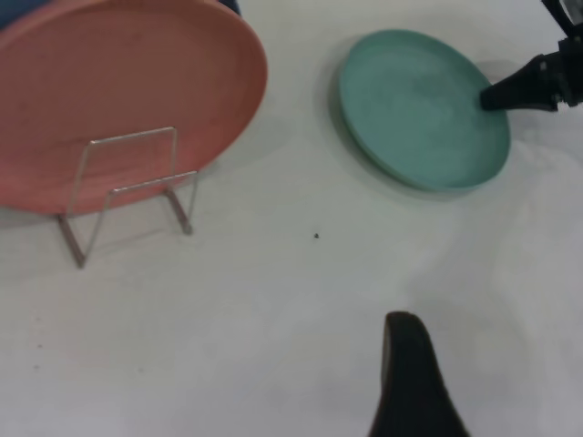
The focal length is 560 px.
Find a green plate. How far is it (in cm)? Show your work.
Location: (410, 90)
Edges: (356, 45), (490, 179)
Size in the image = √((490 - 356)² + (179 - 45)²) = 190 px
Real size ≈ 19.6 cm
Distance = focal length × real size / size in the image = 560 × 19.6 / 190 = 57.8 cm
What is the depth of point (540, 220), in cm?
59.4
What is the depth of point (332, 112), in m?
0.562
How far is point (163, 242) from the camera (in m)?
0.437
